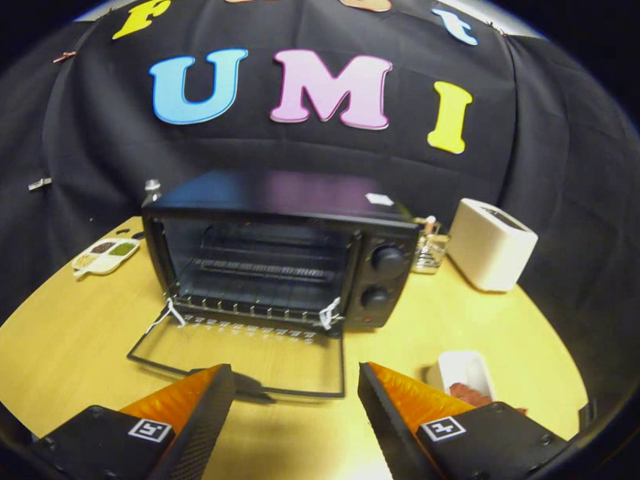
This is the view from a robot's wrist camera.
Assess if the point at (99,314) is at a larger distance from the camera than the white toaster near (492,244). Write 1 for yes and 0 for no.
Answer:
0
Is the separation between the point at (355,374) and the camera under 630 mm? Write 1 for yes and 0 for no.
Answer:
1
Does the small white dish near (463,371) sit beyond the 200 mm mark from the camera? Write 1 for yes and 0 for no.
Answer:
1
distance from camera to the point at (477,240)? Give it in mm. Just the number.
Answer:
485
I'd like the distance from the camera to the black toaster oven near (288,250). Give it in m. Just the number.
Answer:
0.458
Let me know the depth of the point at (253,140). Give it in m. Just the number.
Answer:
0.718
